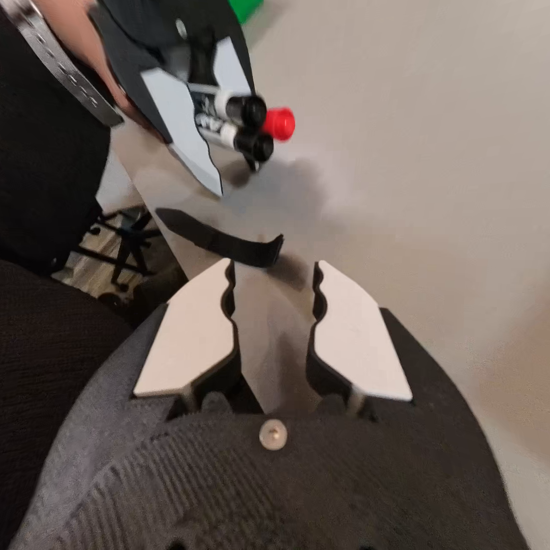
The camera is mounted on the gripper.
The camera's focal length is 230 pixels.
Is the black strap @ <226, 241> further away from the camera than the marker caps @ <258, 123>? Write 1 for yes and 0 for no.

1

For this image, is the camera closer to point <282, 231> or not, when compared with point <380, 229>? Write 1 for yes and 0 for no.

0

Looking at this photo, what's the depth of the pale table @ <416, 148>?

165 mm

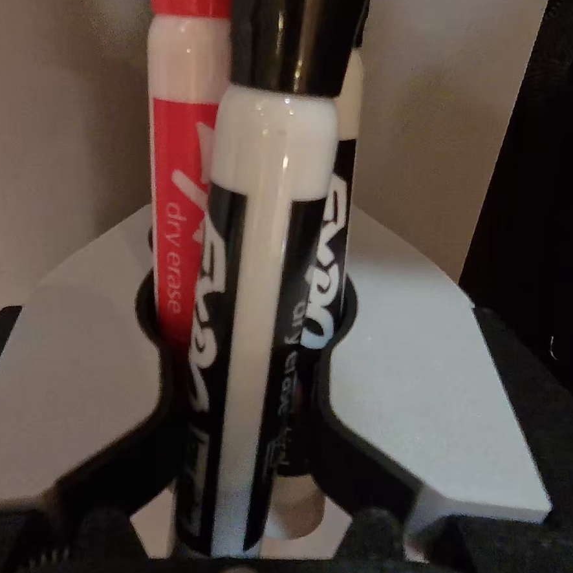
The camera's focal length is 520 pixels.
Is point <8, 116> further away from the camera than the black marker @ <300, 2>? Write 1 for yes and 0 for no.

1

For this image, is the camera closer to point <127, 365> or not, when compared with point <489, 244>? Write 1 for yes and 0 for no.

1

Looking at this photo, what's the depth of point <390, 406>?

77 mm

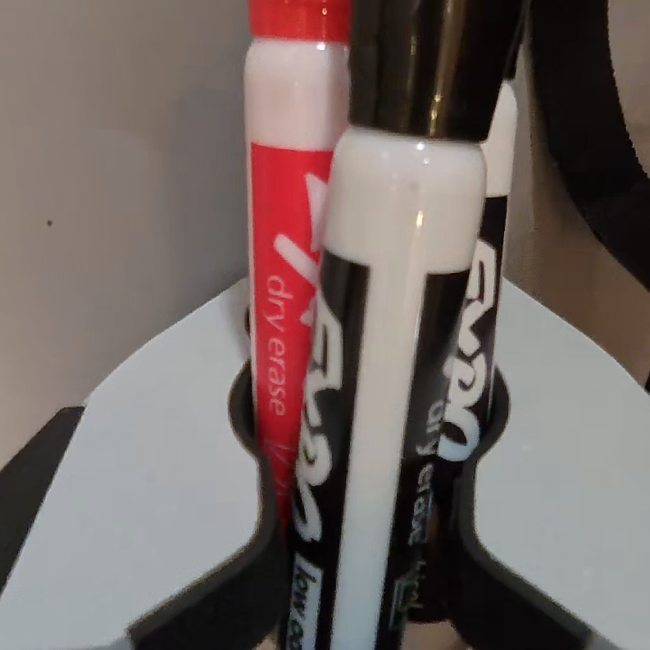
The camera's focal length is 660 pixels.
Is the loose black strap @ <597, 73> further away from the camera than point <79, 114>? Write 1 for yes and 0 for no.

1

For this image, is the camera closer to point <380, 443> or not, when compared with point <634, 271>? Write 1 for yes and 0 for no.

1

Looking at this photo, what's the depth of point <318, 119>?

75 mm

